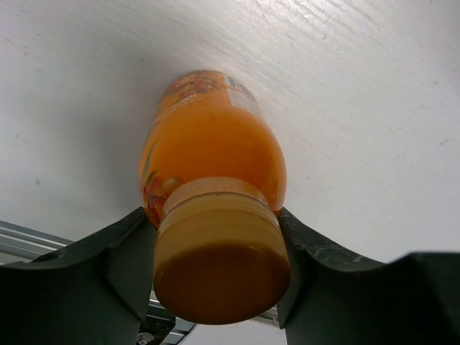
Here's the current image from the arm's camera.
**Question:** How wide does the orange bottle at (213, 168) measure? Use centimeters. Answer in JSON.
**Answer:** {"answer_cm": 5.8}

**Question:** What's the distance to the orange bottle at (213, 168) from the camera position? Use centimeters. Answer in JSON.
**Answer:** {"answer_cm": 10.1}

